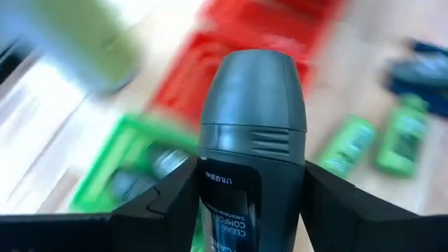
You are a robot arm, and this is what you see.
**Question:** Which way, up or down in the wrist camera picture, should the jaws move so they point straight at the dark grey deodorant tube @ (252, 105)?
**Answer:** up

